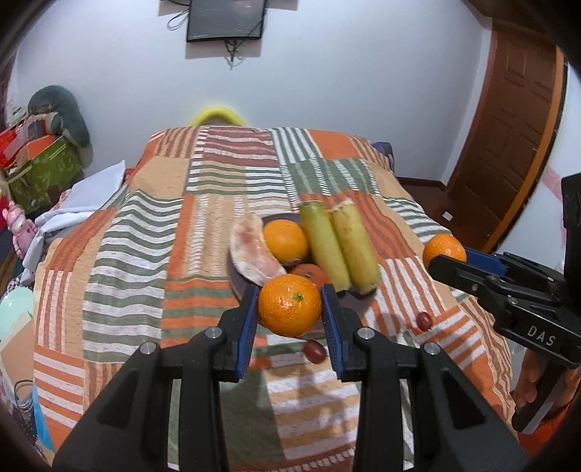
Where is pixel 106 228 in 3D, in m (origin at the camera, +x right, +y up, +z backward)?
(-0.274, 0.008, -0.247)

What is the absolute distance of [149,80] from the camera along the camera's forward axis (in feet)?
2.702

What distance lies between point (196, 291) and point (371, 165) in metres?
0.495

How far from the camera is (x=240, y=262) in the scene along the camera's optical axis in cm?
24.7

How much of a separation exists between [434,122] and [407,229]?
1.690m

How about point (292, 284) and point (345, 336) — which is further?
point (292, 284)

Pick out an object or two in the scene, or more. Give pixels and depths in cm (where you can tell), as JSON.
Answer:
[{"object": "red fruit", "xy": [308, 274]}, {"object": "wooden door", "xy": [508, 127]}, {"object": "pomelo slice", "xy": [254, 256], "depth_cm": 25.0}, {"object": "bedspread", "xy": [145, 254], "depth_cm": 25.5}, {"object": "dark plate", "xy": [354, 303]}]

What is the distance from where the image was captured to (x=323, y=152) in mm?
523

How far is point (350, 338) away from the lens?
76 mm

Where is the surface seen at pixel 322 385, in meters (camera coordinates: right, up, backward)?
(0.030, -0.147, -0.180)

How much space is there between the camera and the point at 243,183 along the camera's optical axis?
42.9 centimetres

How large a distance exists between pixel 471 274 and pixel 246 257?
0.219 m

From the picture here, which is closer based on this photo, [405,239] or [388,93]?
[405,239]

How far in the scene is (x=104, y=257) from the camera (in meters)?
0.215

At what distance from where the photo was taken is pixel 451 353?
0.684 feet

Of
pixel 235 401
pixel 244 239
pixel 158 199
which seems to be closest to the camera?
pixel 235 401

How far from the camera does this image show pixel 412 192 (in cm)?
173.9

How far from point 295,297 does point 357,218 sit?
172mm
